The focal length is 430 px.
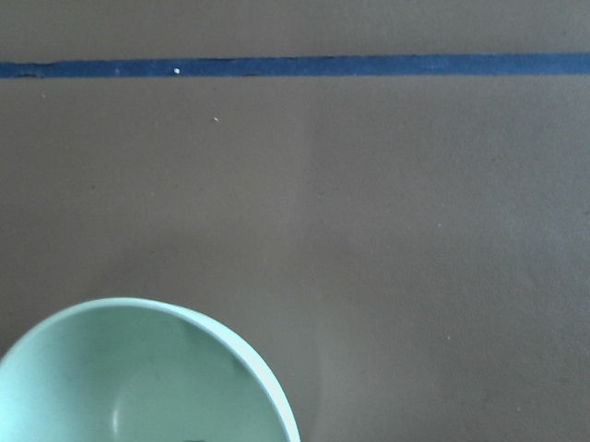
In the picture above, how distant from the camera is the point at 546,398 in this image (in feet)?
0.583

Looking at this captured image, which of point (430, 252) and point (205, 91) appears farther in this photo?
point (205, 91)

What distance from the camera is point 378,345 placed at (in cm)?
19.2

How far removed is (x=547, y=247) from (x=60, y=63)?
26.4 cm

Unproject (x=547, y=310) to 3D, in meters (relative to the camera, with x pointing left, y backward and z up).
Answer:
(-0.106, -0.180, -0.039)

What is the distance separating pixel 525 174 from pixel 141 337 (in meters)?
0.183

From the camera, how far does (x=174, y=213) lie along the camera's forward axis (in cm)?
21.6

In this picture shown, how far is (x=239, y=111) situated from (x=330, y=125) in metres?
0.047

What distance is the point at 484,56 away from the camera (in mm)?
194

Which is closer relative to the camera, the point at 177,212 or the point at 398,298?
the point at 398,298

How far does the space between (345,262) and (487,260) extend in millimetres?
62

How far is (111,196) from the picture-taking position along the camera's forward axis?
22.3 centimetres

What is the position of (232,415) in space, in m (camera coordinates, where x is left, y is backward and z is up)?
(0.028, -0.191, -0.088)

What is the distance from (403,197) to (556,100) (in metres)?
0.078

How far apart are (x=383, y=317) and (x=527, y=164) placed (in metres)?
0.092

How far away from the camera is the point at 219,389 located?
0.636 feet

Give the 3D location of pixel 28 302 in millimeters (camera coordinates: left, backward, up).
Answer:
(144, -228, -45)

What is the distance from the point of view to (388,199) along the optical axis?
0.197 meters

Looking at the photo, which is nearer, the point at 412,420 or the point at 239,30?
the point at 412,420

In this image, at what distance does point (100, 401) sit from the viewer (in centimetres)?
19.3

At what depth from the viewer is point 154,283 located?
0.705 ft
